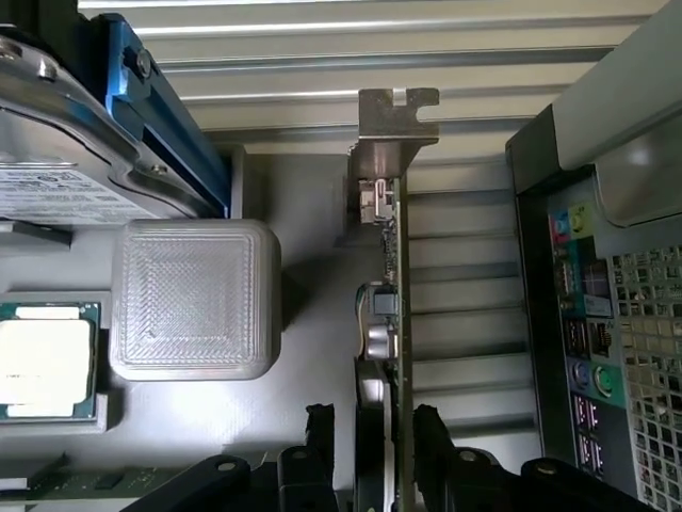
the grey block located at (195,299) observed depth (millimetres): 71
the CPU located at (44,364) depth value (millimetres): 189
depth reading for the drive located at (54,172) (millimetres): 116
the surface at (521,177) farther than the surface at (636,417) by (millimetres): 47
the gpu located at (398,309) depth from viewpoint (millimetres): 131
the surface at (402,290) vs the surface at (23,81) closest: surface at (23,81)
direct distance the surface at (402,290)–the drive located at (54,172) (millimetres): 106
distance camera to the surface at (33,207) (millimetres): 157
